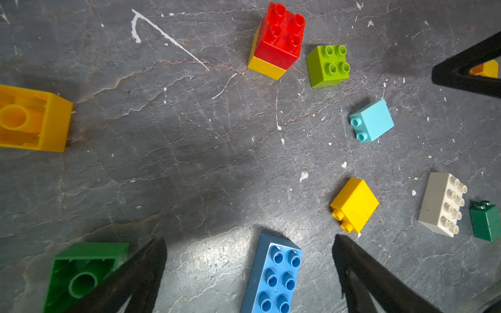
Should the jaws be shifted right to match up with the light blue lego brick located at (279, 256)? Yep
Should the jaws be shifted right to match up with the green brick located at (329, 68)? Yep
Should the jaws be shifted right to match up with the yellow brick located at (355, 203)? Yep
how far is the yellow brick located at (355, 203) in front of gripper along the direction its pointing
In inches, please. 2.6 in
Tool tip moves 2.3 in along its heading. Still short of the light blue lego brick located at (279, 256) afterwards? Nope
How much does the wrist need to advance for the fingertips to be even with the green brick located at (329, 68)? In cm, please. 11.2 cm
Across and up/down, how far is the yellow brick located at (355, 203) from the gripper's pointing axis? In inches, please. 4.0 in right, 1.3 in down
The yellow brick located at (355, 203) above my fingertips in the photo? Yep
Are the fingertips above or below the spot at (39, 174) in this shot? Below
